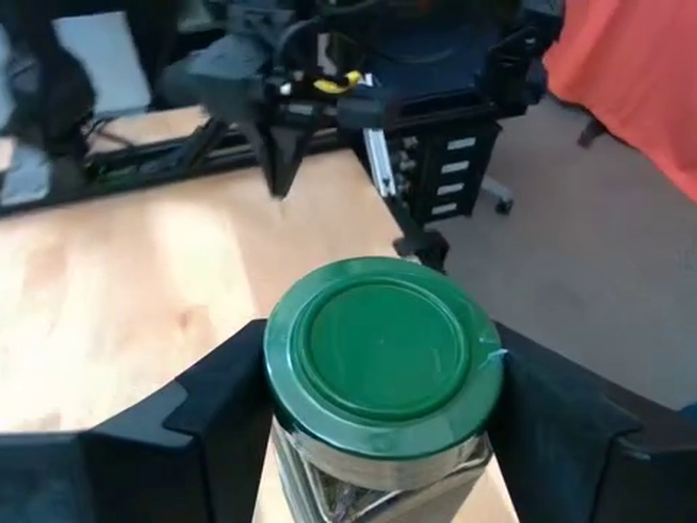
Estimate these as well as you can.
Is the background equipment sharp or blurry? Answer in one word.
Blurry

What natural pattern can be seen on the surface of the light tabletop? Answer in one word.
Woodgrain

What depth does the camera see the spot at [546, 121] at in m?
2.223 m

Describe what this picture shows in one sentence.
A dark gripper holds a clear jar with a green lid near a light wooden tabletop, with dark robotic equipment and a set of drawers in the background.

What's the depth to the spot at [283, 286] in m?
0.498 m

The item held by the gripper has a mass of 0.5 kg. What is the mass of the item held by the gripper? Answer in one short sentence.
Its mass is 0.5 kg.

